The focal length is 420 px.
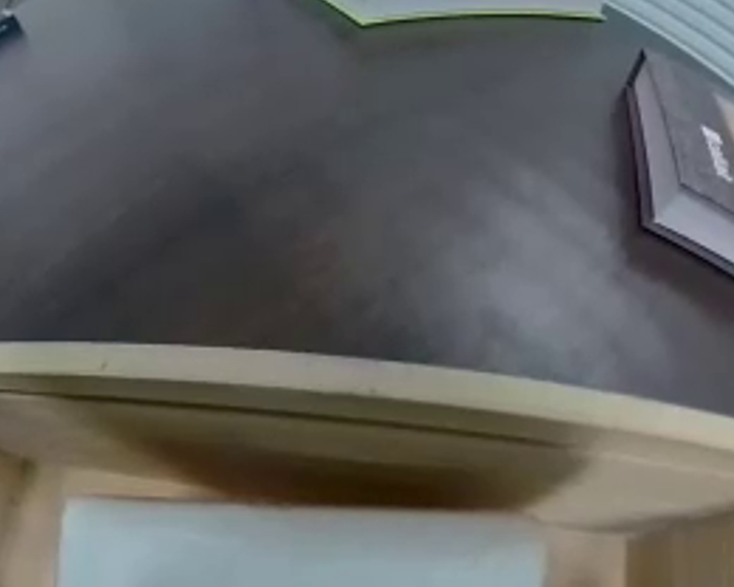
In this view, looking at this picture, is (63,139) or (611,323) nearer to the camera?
(611,323)

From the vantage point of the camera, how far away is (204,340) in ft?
0.493

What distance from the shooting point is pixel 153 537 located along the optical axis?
0.059m

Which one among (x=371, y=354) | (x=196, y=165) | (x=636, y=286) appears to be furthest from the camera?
(x=196, y=165)

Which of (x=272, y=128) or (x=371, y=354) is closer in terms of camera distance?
(x=371, y=354)

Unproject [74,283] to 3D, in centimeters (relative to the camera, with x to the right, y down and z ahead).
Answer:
(-13.1, -1.3, 17.6)

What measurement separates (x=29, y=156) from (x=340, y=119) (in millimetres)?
218

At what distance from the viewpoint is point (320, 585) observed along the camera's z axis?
0.059 metres

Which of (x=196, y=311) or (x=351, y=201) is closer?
(x=196, y=311)

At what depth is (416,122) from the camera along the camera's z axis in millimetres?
230

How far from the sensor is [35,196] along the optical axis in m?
0.230

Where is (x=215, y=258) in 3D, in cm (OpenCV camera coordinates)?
(-6.1, -1.7, 17.6)

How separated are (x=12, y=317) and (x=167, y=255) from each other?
8.4cm

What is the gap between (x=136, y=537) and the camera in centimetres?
5.8

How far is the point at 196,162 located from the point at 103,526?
0.660 feet

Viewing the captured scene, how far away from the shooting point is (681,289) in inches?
6.57

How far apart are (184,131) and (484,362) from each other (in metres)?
0.210

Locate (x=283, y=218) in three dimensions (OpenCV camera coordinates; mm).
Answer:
(-34, -32, 188)

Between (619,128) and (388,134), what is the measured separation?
126mm

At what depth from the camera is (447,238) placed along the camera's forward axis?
176mm

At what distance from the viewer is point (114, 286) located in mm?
172

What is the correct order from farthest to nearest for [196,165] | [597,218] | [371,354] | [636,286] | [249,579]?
[196,165]
[597,218]
[636,286]
[371,354]
[249,579]

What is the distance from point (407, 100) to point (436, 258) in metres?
0.119
